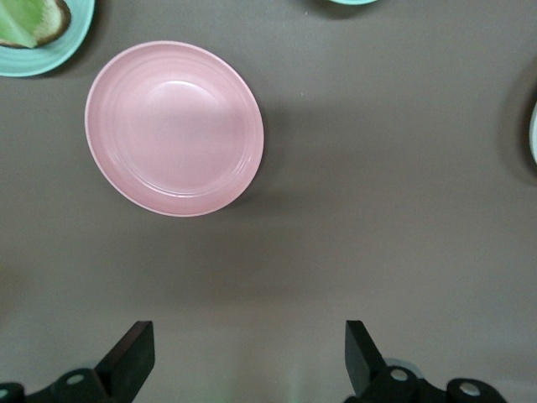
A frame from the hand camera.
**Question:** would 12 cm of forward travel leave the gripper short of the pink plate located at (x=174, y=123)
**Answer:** yes

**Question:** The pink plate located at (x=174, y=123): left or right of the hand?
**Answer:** left

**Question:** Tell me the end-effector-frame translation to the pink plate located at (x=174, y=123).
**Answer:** 10.5 cm left, 13.8 cm up and 23.1 cm forward

